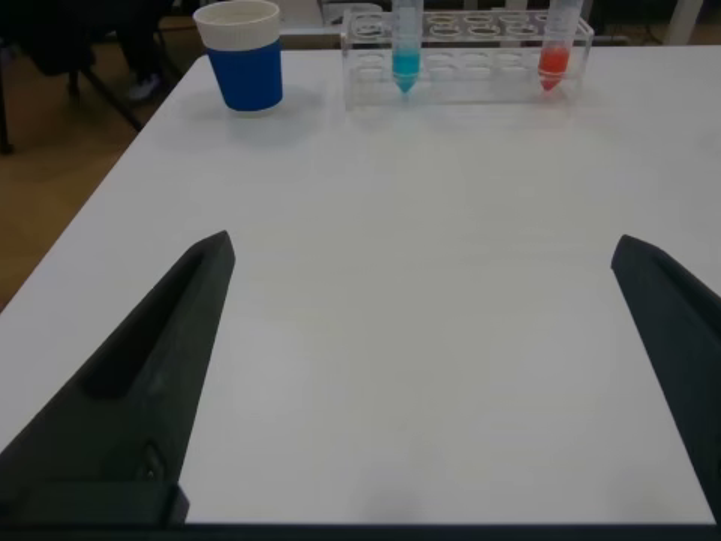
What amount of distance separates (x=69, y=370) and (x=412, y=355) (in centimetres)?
18.9

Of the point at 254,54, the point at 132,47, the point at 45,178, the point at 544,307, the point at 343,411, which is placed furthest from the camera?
the point at 132,47

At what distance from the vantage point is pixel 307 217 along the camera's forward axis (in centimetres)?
36.4

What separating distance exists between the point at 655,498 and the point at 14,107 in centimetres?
274.0

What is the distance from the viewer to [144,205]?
0.385m

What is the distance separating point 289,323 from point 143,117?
212.5 cm

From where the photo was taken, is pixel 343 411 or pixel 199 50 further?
pixel 199 50

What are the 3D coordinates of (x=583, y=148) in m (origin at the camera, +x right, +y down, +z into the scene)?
(0.199, -0.109, 0.422)

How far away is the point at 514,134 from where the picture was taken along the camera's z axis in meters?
0.443

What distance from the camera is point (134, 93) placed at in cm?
218.4

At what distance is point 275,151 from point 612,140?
30.6cm

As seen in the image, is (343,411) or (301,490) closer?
(301,490)

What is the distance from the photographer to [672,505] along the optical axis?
0.201 meters

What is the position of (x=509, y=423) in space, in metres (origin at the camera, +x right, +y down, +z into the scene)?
(0.074, 0.075, 0.235)

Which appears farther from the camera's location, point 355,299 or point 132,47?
point 132,47

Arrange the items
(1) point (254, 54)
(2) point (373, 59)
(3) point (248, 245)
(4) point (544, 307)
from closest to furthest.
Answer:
(4) point (544, 307) < (3) point (248, 245) < (1) point (254, 54) < (2) point (373, 59)

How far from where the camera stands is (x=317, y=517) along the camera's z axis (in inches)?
8.22

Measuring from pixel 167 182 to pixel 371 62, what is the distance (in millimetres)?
250

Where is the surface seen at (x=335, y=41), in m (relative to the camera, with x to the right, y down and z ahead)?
(-0.100, -0.943, 1.996)

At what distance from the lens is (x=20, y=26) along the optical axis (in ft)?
4.986

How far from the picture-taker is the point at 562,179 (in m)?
0.387

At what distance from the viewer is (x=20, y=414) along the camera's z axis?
0.841 feet

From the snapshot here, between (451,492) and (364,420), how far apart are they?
54 mm
